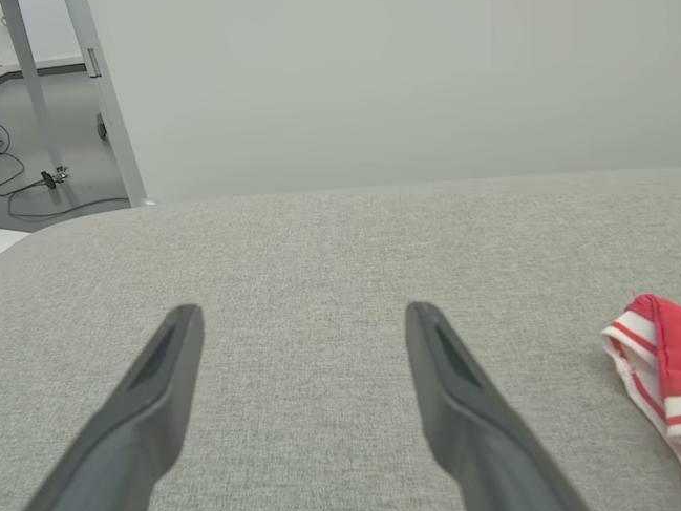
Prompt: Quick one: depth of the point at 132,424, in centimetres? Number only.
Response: 7.0

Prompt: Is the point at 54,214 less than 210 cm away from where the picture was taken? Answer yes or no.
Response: yes

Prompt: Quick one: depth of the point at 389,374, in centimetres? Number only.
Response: 25.2

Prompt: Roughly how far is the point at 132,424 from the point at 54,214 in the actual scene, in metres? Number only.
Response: 1.462

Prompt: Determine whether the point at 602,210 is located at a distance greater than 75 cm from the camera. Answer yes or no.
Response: no

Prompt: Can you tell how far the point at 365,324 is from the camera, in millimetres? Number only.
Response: 284

